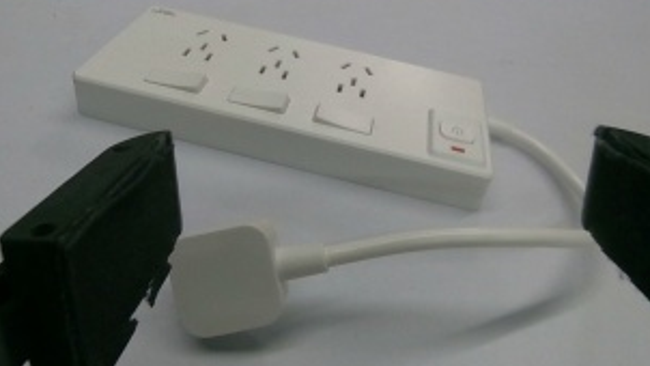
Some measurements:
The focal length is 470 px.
### Along its longest axis, how long is the white power strip?
[A] 21 centimetres [B] 41 centimetres
[A]

### For this image, determine the depth of the white power strip.
[A] 5 centimetres [B] 11 centimetres [C] 24 centimetres [D] 3 centimetres
[C]

